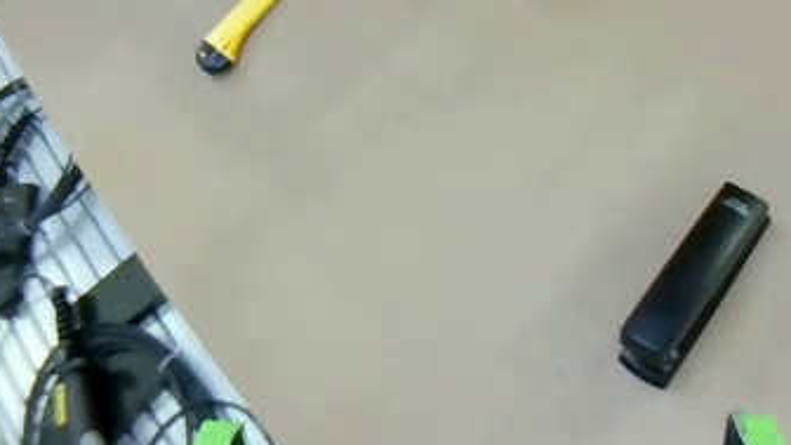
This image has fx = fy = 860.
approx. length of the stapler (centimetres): 11.7
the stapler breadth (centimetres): 3.4
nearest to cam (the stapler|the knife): stapler
